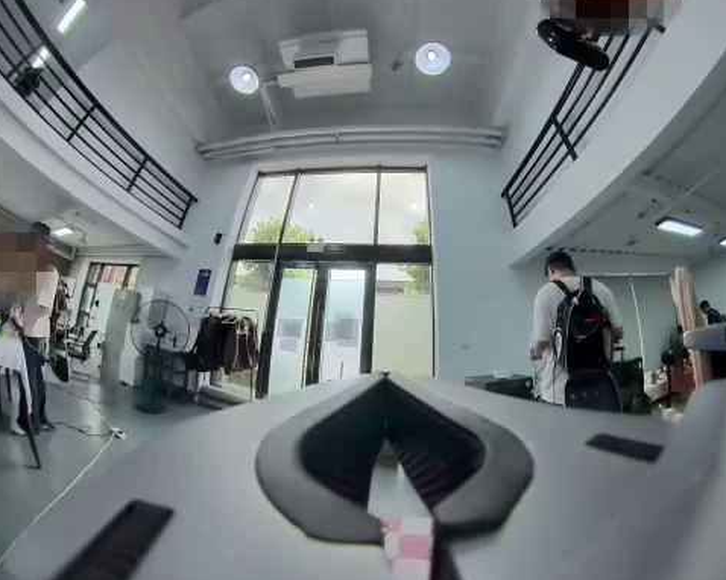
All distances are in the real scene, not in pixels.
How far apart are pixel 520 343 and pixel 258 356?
12.569 ft

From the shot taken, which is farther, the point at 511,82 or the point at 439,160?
the point at 439,160

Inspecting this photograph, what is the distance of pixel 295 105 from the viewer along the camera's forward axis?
12.515 ft

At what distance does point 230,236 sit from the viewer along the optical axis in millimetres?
3840

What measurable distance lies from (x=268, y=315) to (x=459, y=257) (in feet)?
10.204

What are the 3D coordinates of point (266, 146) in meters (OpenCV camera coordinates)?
(-1.966, -2.778, 3.839)

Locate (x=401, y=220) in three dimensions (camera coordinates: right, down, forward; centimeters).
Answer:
(65.1, -116.3, 370.0)

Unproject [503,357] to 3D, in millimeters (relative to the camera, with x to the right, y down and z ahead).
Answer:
(1903, 980, 2820)

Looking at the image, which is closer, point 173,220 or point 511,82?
point 511,82

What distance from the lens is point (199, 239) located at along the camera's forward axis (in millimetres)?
3889

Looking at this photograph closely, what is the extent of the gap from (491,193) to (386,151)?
2071mm

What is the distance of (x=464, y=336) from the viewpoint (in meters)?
2.971

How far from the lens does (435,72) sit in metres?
2.353

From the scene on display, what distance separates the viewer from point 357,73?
271.7 centimetres

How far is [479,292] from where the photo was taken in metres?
3.054

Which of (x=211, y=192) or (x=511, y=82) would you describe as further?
(x=211, y=192)

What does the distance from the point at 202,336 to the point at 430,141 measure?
197.95 inches

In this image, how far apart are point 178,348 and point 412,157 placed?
5.266m

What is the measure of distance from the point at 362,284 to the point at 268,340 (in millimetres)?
1737

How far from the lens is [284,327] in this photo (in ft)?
11.680

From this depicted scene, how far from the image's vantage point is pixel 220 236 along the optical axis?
3794mm
